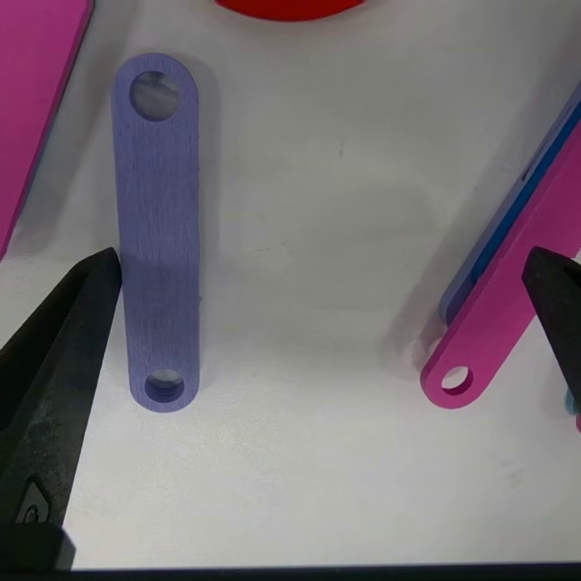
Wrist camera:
Please estimate the real-world length of the purple strip at [156, 234], taking its longest visible dimension. (in mm) Just the number. 86
What's the distance from my viewpoint to the purple strip at [156, 234], in mm? Just the number. 119
Set the gripper width for the purple strip at [156, 234]: how wide is it, in mm? Just the number. 18
